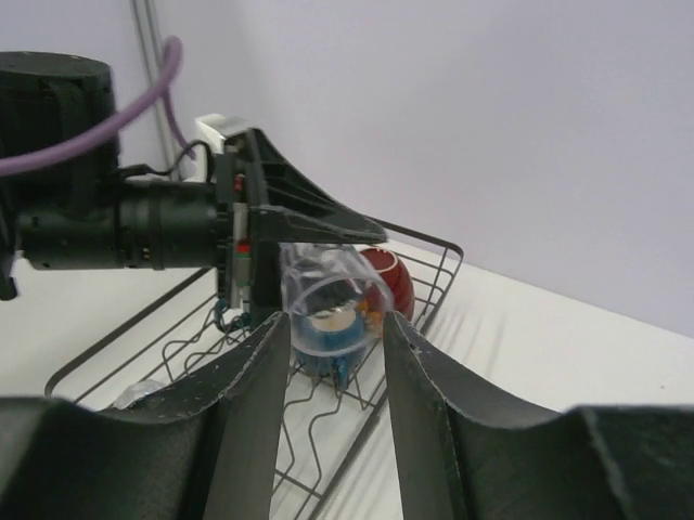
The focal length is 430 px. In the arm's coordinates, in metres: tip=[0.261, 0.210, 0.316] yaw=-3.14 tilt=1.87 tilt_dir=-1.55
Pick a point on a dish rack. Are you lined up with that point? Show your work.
Dish rack: at (329, 423)
Going straight down, the gripper lands: below the image
Gap right in the image ≈ 0.002 m
Gap up in the image ≈ 0.174 m
Image right, in the arm's axes = (cos(yaw), sin(yaw)) = (cos(-3.14), sin(-3.14)) = (-1.000, -0.002)
Image up, in the arm's axes = (-sin(yaw), cos(yaw)) = (0.002, -1.000)
Move = gap right * image right + gap up * image up = 0.002 * (-1.000, -0.002) + 0.174 * (0.002, -1.000) = (-0.002, -0.174) m
Target = tip + move = (0.261, 0.210) + (-0.002, -0.174) = (0.259, 0.036) m
Length of the move = sqrt((-0.002)^2 + (-0.174)^2) = 0.174 m
Lined up (within 0.02 m)? 0.174 >= 0.02, so no
